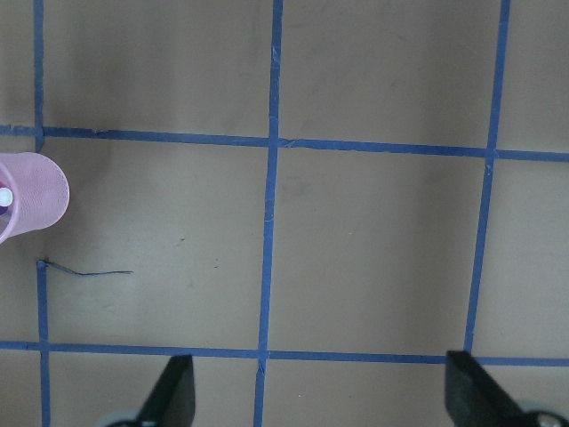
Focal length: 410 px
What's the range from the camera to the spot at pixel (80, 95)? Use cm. 43.0 cm
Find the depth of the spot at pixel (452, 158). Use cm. 45.1 cm
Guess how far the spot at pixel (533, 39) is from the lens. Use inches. 17.2 in
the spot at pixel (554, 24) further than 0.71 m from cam no
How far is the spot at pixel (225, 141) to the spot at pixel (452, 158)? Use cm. 24.8 cm
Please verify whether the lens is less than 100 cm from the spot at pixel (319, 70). yes
